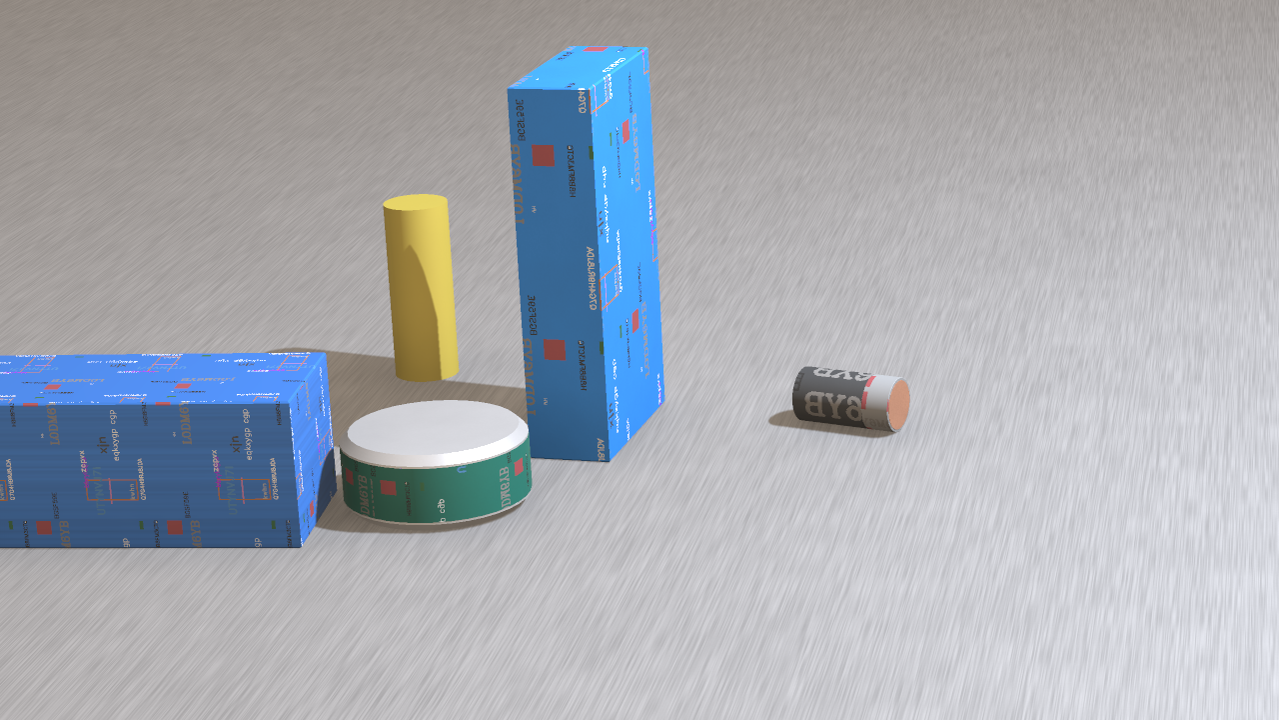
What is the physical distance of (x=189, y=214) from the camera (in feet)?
6.290

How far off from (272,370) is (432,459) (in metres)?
0.085

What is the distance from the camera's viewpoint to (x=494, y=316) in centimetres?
167.0

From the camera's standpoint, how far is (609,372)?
4.667 ft

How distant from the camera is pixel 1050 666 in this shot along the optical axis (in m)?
1.179

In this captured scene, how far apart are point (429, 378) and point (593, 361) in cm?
16.9

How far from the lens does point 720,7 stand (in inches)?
97.73

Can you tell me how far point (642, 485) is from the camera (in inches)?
55.04

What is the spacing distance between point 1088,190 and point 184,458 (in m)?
0.724

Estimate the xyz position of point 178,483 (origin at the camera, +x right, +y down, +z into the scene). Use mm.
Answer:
(-200, 54, 1339)

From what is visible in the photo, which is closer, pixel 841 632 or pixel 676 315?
pixel 841 632

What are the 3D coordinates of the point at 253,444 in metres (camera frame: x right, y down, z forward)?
(-0.166, 0.036, 1.329)

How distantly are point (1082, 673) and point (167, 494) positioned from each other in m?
0.415

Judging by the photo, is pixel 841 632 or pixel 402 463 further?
pixel 402 463

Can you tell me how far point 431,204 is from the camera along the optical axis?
154.6 centimetres

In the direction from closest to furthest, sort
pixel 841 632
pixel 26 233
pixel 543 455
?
pixel 841 632
pixel 543 455
pixel 26 233

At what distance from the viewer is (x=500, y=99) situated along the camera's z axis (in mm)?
2192
